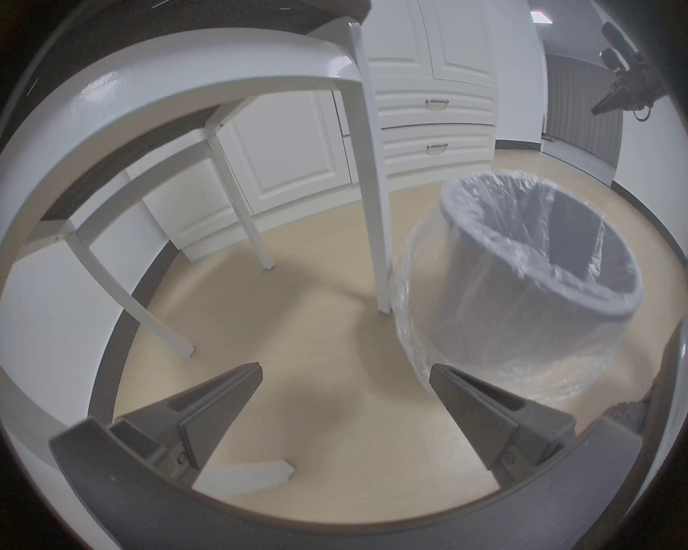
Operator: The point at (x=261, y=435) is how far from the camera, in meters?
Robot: 0.229 meters.
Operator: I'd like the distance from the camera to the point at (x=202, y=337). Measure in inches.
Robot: 15.7 inches.
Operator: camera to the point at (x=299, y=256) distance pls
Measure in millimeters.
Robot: 556 millimeters.
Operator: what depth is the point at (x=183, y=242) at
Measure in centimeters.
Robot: 63.3 centimeters.
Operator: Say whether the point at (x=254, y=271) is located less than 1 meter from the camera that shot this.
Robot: Yes.
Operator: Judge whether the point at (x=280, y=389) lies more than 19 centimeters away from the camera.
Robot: Yes.
